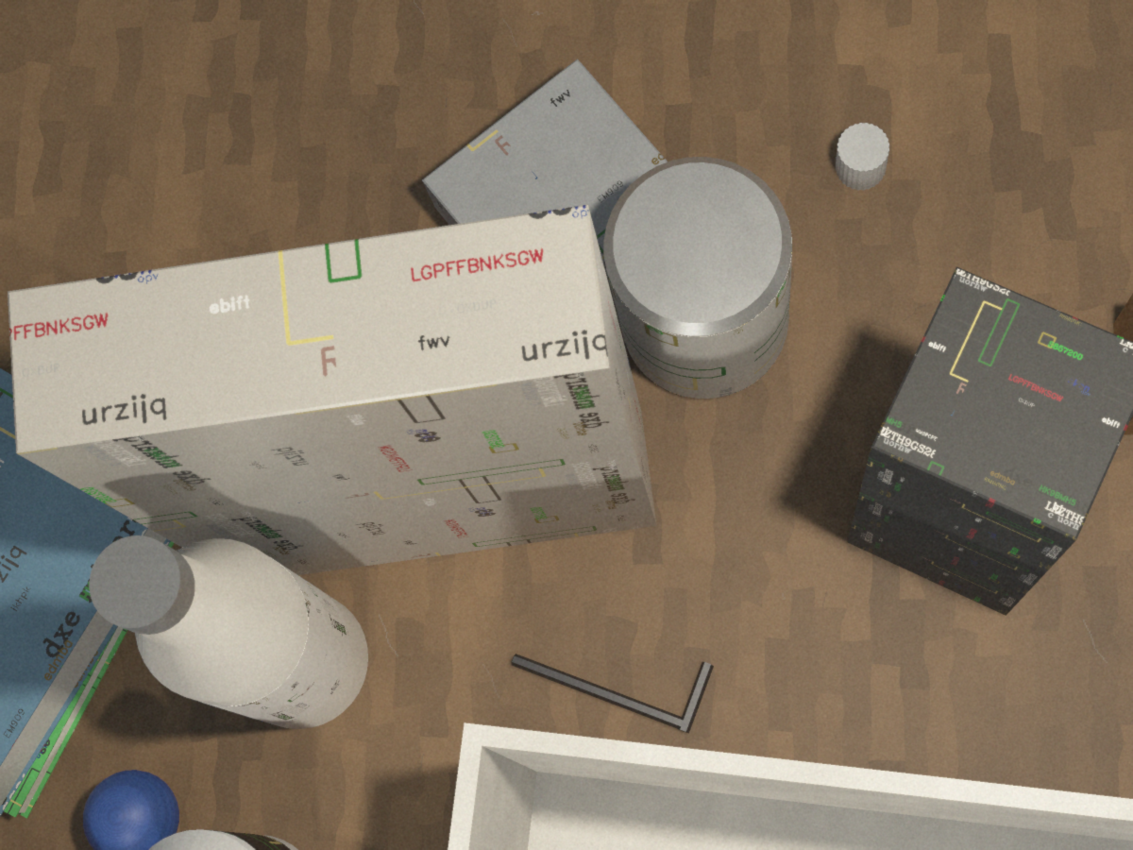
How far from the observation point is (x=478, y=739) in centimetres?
66.0

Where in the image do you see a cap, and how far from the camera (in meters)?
(862,156), 0.847 meters

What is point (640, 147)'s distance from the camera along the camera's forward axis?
2.765 ft

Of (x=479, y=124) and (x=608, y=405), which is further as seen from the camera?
(x=479, y=124)

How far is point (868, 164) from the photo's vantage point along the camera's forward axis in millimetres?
846

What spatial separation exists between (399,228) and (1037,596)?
327mm

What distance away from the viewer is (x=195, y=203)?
899 millimetres

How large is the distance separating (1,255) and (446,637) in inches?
10.99

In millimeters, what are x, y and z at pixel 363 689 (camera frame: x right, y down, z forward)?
(-88, 115, 840)

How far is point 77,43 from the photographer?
924 millimetres

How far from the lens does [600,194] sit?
0.840 m

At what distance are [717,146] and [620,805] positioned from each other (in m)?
0.298

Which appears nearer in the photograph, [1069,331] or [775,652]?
[1069,331]

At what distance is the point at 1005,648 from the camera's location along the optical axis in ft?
2.681

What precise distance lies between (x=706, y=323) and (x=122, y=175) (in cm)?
31.6

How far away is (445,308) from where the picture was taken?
59.0 cm

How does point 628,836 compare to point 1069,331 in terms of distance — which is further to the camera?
point 628,836

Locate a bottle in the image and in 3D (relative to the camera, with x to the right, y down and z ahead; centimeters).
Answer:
(233, 628), at (-11.6, 7.1, 67.7)

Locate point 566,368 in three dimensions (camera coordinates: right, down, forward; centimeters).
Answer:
(0.0, -1.7, 58.2)
